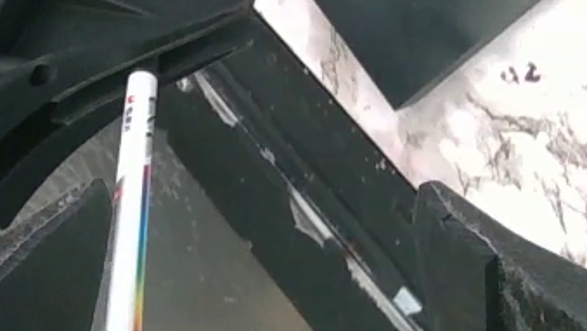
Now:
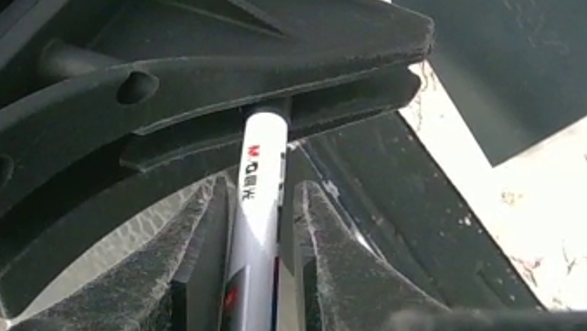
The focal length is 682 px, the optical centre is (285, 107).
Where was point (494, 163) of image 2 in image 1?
[396, 111]
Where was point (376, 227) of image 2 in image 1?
[309, 183]
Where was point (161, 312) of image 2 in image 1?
on the gripper
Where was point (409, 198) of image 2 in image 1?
[334, 153]
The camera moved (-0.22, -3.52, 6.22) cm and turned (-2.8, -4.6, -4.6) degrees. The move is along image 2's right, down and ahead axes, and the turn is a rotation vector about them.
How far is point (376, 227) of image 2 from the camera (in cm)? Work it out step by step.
Same point in image 1: (309, 183)
Lens distortion: small
Corrected for the turn = (309, 183) rotated by (2.8, 4.6, 4.6) degrees = (359, 154)
Disparity in y = 154 − 227 = -73 px
Pixels from centre = 154 − 107 = 47 px
Depth = (focal length × move down − pixels from centre × move ahead) / disparity = (682 × (-3.52) − 47 × 6.22) / (-73) = (-2400.64 − 292.34) / (-73) = -2692.98 / (-73) = 36.9 cm
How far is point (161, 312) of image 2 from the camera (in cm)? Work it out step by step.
Same point in image 1: it moves with the camera, so can't triangulate
Depth ≈ 8.6 cm
